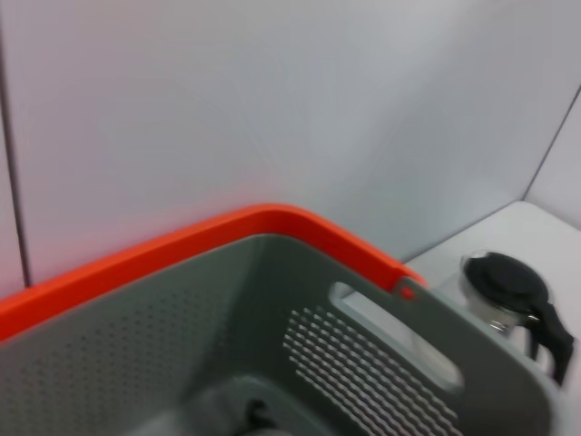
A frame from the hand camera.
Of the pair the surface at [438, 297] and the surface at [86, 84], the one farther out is the surface at [438, 297].
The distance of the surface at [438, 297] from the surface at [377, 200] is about 8.7 inches.
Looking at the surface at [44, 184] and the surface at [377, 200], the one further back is the surface at [377, 200].
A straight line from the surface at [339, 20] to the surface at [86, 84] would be 7.5 inches long.
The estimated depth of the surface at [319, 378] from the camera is 19.0 inches.
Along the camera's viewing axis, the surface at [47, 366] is 13.9 inches out.
